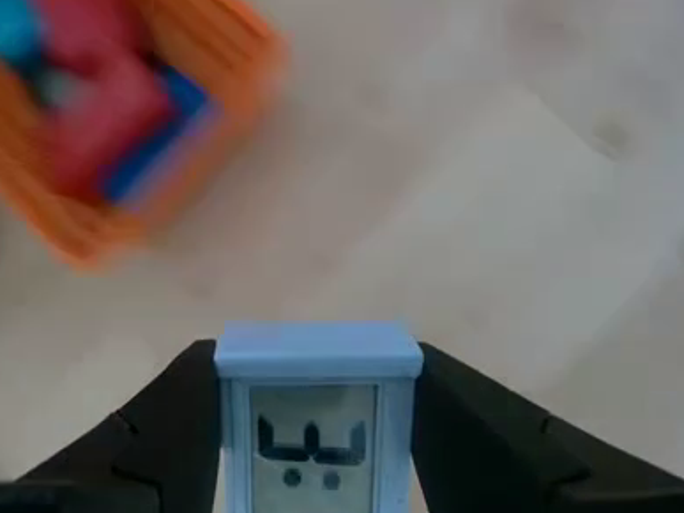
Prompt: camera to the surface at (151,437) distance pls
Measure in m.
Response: 0.066 m.

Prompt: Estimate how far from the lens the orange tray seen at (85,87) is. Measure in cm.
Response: 22.0 cm.

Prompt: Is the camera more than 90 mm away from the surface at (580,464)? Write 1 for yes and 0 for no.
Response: 0

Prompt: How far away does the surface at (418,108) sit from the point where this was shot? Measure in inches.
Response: 9.8 in.

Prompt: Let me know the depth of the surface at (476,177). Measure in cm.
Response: 24.6 cm.

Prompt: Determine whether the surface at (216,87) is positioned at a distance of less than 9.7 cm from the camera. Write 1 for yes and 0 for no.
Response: 0

